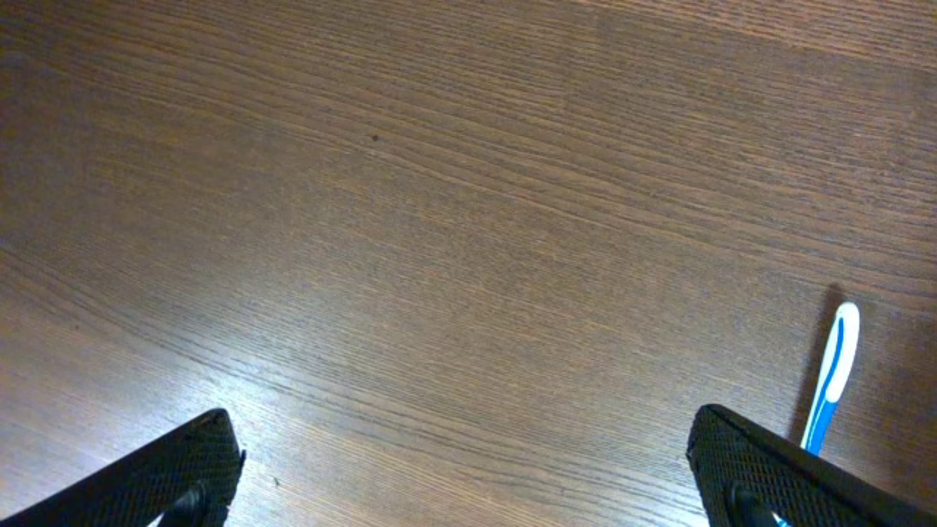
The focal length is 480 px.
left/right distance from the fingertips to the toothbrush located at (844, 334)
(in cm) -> Right 18.4 cm.
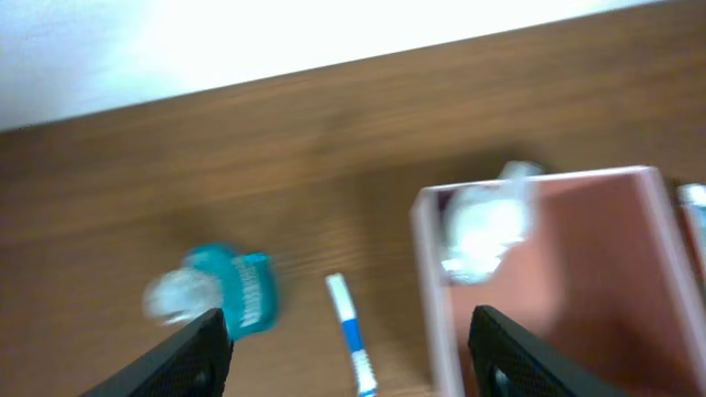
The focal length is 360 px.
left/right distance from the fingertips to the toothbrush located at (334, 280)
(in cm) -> Left 2.0 cm.
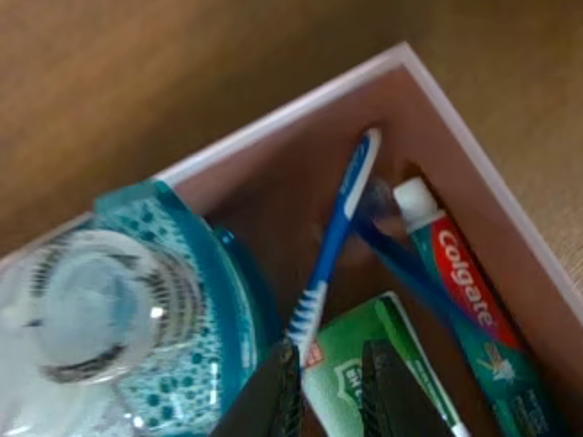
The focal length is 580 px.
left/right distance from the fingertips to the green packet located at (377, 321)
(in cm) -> Right 1.8 cm.
